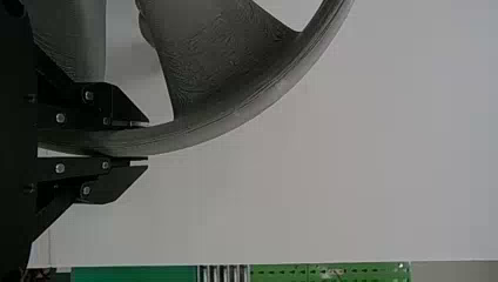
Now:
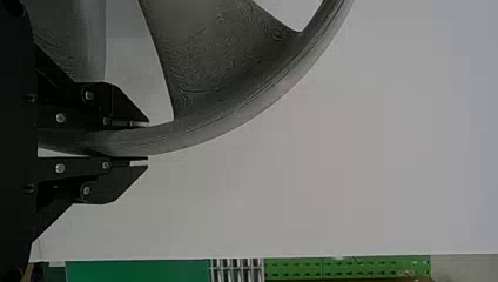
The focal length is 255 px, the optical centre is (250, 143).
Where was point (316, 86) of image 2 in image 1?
[293, 114]
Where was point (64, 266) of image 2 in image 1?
[70, 271]
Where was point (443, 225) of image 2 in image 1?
[398, 229]
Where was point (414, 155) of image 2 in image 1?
[373, 171]
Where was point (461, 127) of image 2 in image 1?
[410, 148]
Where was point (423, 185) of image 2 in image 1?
[381, 195]
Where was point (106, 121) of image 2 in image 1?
on the gripper
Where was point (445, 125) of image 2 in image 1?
[398, 146]
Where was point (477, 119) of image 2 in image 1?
[422, 142]
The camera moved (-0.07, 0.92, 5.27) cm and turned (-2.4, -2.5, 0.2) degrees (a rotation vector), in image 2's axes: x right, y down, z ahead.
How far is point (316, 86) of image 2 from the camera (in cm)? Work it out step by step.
Same point in image 1: (293, 114)
Lens distortion: small
Corrected for the turn = (293, 114) rotated by (2.4, 2.5, -0.2) degrees = (305, 103)
Disparity in y = 103 - 86 = 17 px
Pixels from centre = 103 - 143 = -40 px
Depth = (focal length * move down - pixels from centre * move ahead) / disparity = (255 * 0.92 - (-40) * 5.27) / 17 = (234.6 - (-210.8)) / 17 = 445.4 / 17 = 26.2 cm
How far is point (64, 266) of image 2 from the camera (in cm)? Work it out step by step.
Same point in image 1: (70, 271)
Lens distortion: small
Corrected for the turn = (70, 271) rotated by (2.4, 2.5, -0.2) degrees = (90, 255)
Disparity in x = 90 - 64 = 26 px
Pixels from centre = 90 - 250 = -160 px
Depth = (focal length * move right - pixels from centre * move ahead) / disparity = (255 * (-0.07) - (-160) * 5.27) / 26 = (-17.85 - (-843.2)) / 26 = 825.35 / 26 = 31.7 cm
